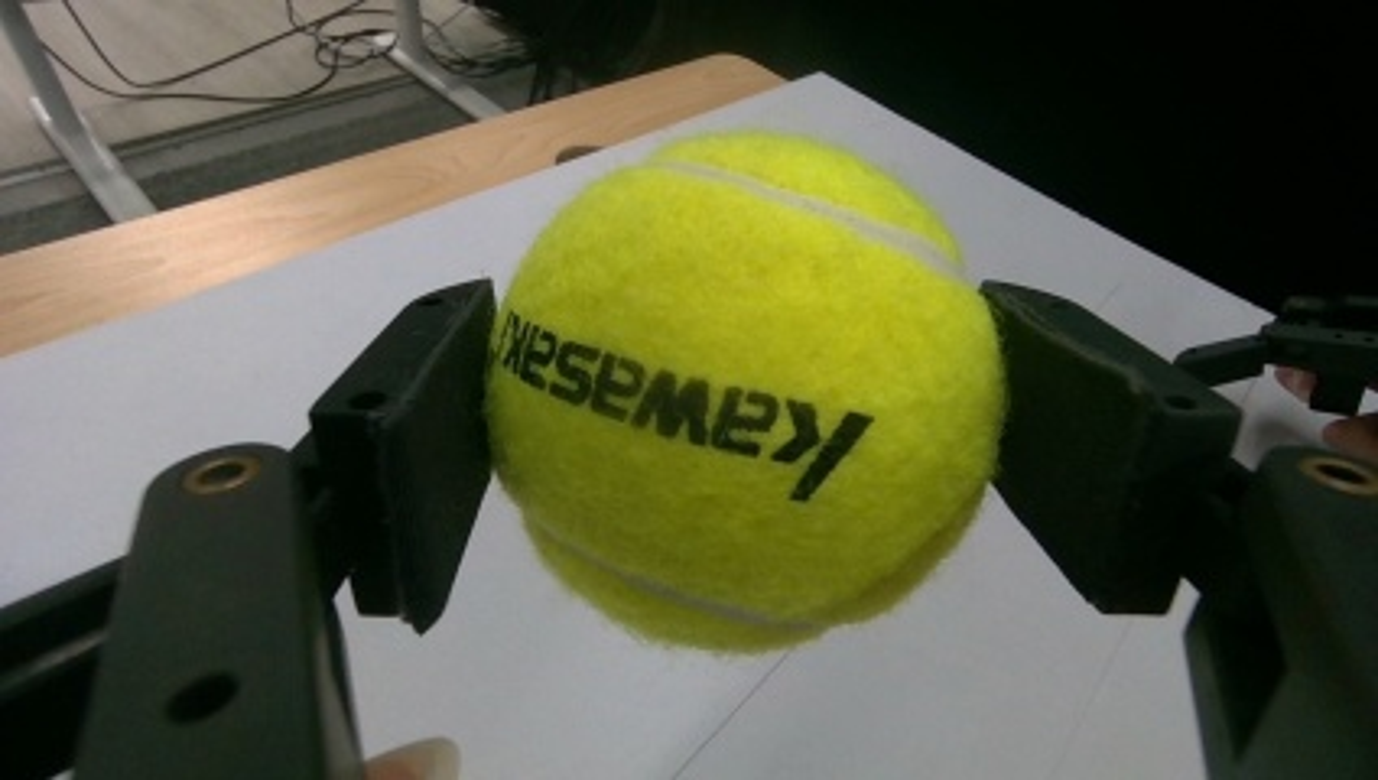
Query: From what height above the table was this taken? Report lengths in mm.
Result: It's 246 millimeters up.
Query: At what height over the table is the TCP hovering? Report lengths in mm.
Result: The tips are 172 millimeters up.
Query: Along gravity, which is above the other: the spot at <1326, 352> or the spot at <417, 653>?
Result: The spot at <1326, 352> is higher.
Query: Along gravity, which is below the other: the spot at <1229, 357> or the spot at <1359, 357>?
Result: It's the spot at <1229, 357>.
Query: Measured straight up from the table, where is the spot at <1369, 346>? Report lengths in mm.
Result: Its height is 80 millimeters.
